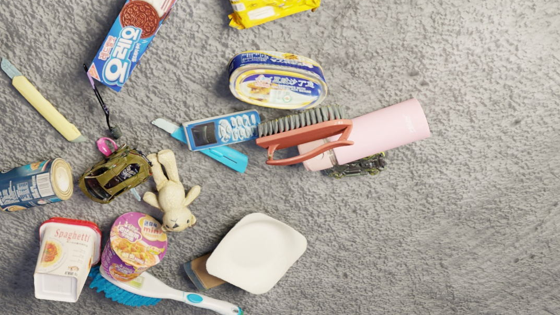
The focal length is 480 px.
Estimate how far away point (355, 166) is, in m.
0.803
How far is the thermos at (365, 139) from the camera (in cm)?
76.9
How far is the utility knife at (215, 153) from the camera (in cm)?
80.7
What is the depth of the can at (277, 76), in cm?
71.9
